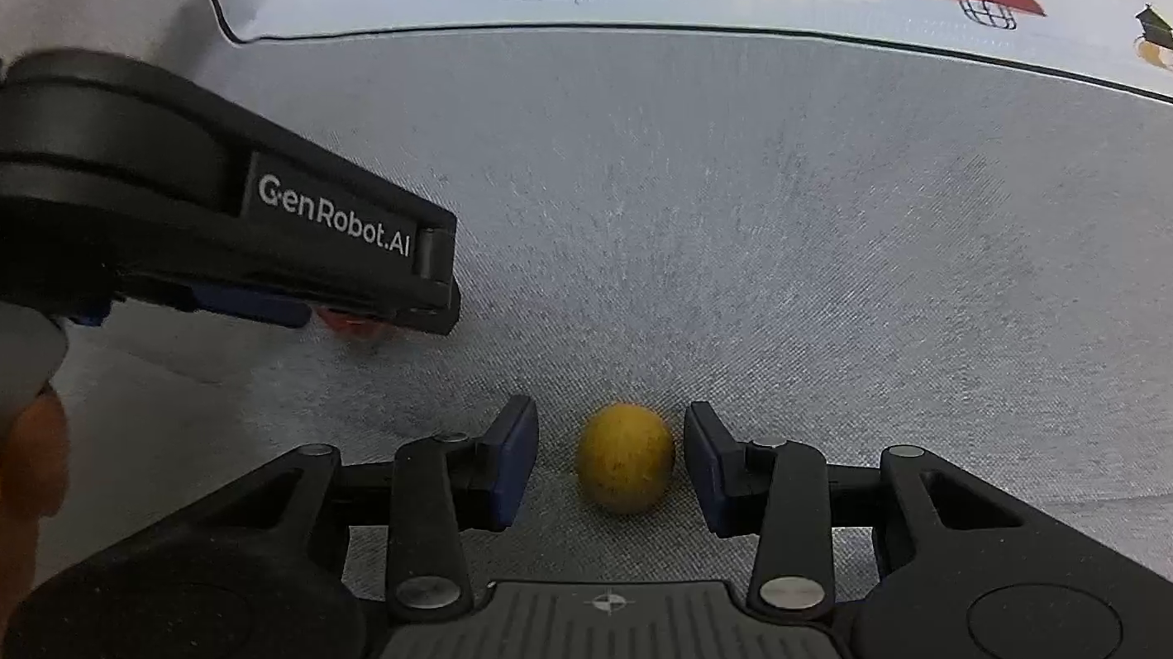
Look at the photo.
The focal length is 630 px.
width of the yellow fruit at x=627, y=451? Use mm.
24

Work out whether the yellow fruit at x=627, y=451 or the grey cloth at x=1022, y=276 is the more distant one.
grey cloth

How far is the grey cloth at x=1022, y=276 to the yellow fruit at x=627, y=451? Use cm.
14.5

